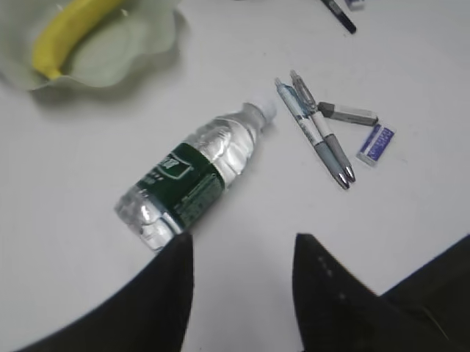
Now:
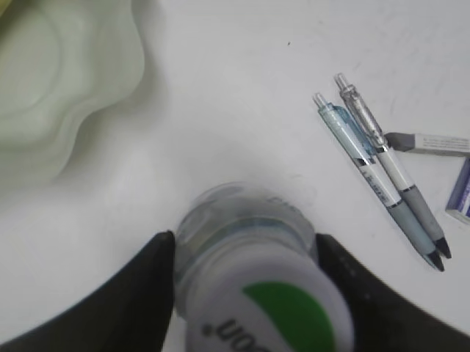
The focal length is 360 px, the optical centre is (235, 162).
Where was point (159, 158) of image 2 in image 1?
[173, 100]
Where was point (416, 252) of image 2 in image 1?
[331, 175]
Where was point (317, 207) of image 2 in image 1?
[268, 140]
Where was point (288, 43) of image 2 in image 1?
[263, 52]
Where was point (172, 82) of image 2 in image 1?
[189, 63]
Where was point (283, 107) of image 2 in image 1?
[255, 83]
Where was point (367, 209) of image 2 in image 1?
[301, 146]
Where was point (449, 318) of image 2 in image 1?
[351, 220]
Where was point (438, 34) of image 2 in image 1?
[359, 57]
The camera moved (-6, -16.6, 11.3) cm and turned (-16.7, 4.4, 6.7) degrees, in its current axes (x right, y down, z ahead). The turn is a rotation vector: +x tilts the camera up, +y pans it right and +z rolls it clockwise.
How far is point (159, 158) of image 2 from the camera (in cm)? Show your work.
In image 1: (173, 100)
Lens distortion: small
With the camera's turn undone = (173, 100) rotated by (16.7, -4.4, -6.7) degrees = (122, -9)
Disparity in y = -9 - 158 = -167 px
Pixels from centre = -9 - 162 = -171 px
Depth = (focal length · move down - pixels from centre · move ahead) / disparity = (360 · (-16.6) - (-171) · 11.3) / (-167) = (-5976 - (-1932.3)) / (-167) = -4043.7 / (-167) = 24.2 cm
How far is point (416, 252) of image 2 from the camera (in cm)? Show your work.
In image 1: (331, 175)
Lens distortion: small
With the camera's turn undone = (331, 175) rotated by (16.7, -4.4, -6.7) degrees = (299, 59)
Disparity in y = 59 - 252 = -193 px
Pixels from centre = 59 - 162 = -103 px
Depth = (focal length · move down - pixels from centre · move ahead) / disparity = (360 · (-16.6) - (-103) · 11.3) / (-193) = (-5976 - (-1163.9)) / (-193) = -4812.1 / (-193) = 24.9 cm
